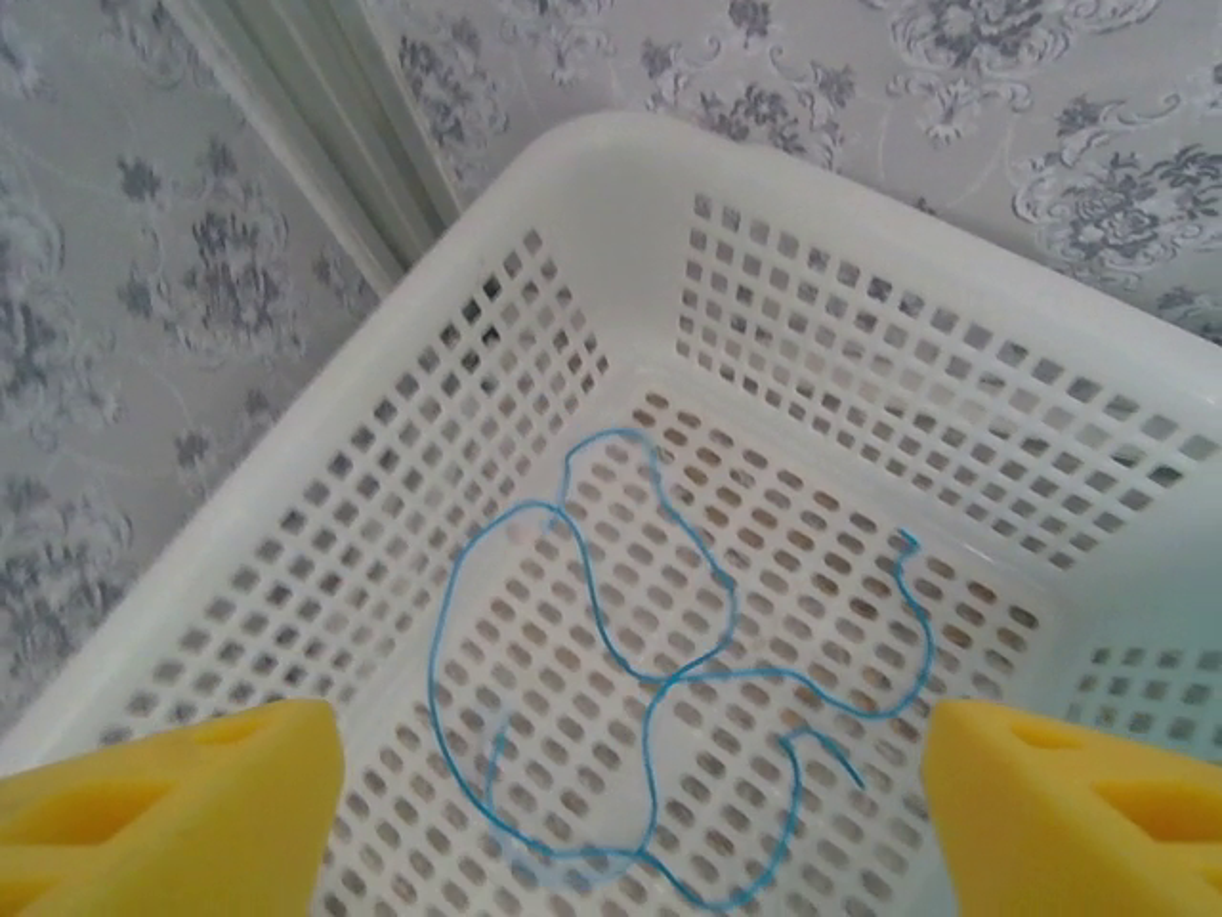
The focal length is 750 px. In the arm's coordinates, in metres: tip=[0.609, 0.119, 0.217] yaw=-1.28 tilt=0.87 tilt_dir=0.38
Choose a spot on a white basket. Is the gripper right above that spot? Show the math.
White basket: pixel (573, 161)
Where the gripper would land: (690, 773)
Gap right in the picture ≈ -0.026 m
Gap up in the picture ≈ 0.176 m
Picture right, in the arm's axes = (cos(yaw), sin(yaw)) = (cos(-1.28), sin(-1.28)) = (0.287, -0.958)
Picture up, in the arm's axes = (-sin(yaw), cos(yaw)) = (0.958, 0.287)
Move = gap right × picture right + gap up × picture up = -0.026 × (0.287, -0.958) + 0.176 × (0.958, 0.287) = (0.161, 0.075) m
Goal = tip + move = (0.609, 0.119) + (0.161, 0.075) = (0.770, 0.194) m
Distance to move = √(0.161² + 0.075²) = 0.178 m
Lined up (within 0.02 m)? 0.178 ≥ 0.02, so no
